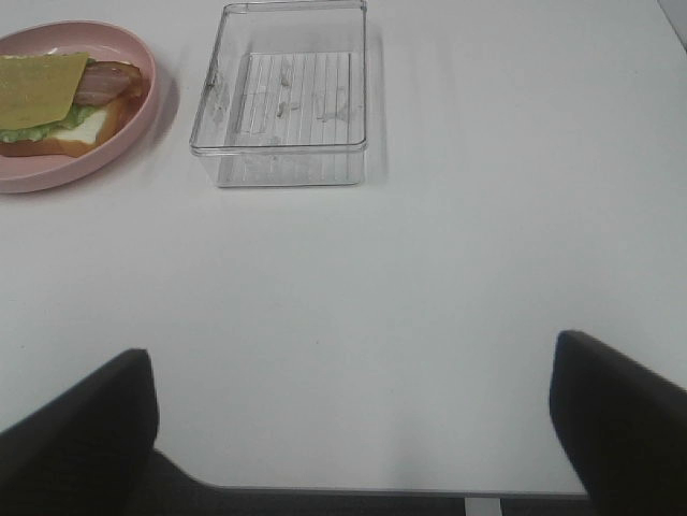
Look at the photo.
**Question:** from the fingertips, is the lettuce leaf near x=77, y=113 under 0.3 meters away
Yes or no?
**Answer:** no

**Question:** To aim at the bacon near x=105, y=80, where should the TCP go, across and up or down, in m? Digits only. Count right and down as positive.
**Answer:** (-0.196, -0.032)

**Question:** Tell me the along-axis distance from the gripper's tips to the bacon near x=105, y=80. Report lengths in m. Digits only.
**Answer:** 0.386

